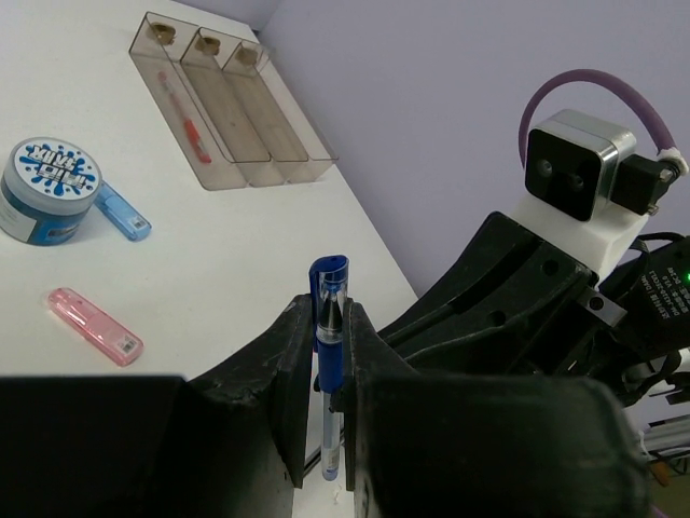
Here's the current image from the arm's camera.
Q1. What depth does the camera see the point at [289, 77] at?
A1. 85.1 cm

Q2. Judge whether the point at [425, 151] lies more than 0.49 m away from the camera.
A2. yes

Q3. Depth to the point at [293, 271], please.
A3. 57.1 cm

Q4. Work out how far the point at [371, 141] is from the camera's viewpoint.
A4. 78.9 cm

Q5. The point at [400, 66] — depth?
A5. 73.0 cm

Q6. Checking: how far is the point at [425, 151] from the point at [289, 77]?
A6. 32.9 cm

